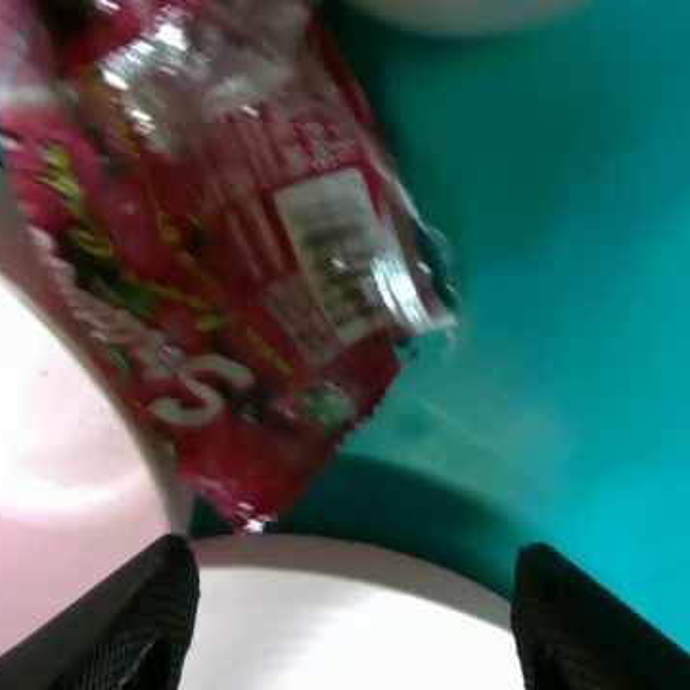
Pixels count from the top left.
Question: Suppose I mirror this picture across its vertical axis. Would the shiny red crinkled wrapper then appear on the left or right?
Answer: right

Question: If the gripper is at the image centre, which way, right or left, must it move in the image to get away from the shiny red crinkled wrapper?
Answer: right

